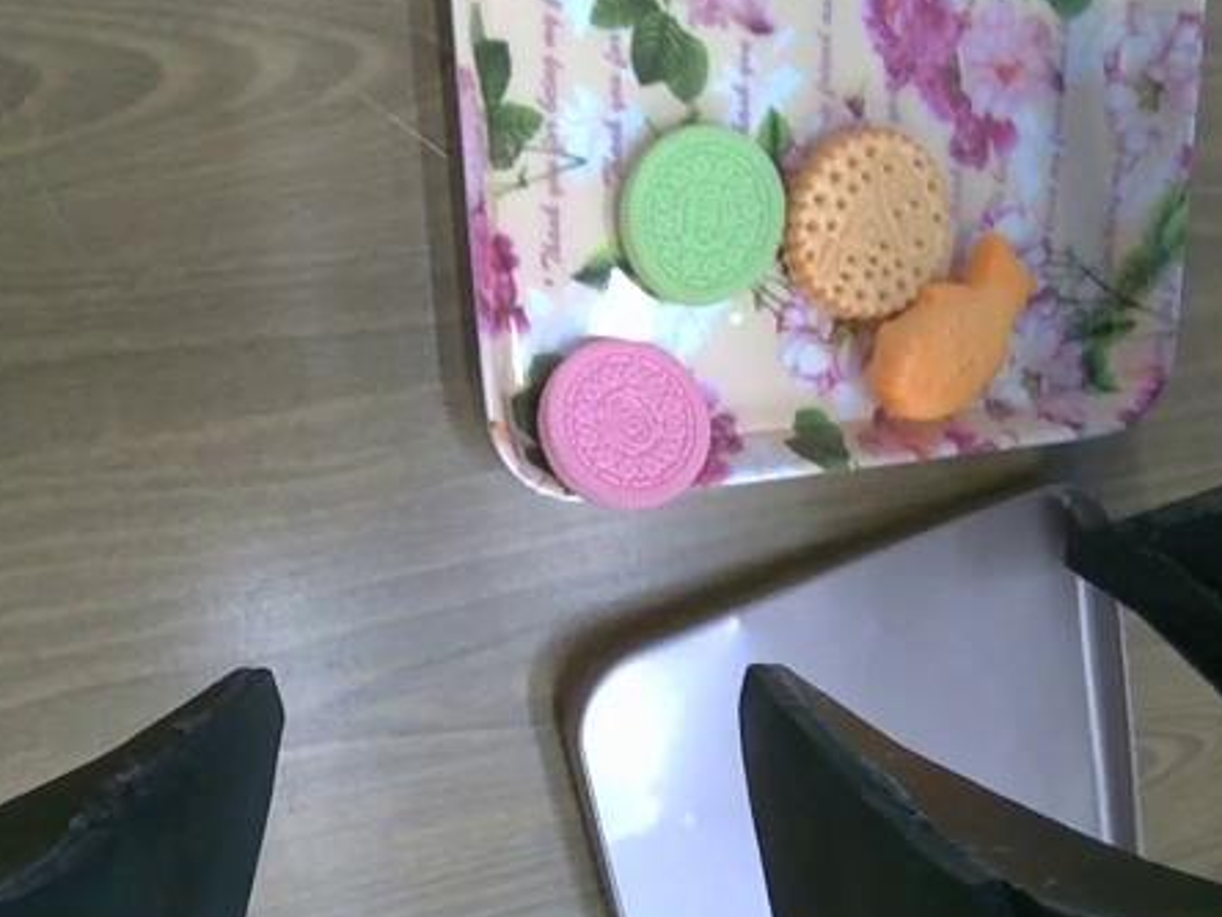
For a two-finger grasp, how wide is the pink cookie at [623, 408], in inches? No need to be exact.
2
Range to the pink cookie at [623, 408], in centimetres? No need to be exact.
27
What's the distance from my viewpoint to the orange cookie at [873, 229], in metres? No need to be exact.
0.28
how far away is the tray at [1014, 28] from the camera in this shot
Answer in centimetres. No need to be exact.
29
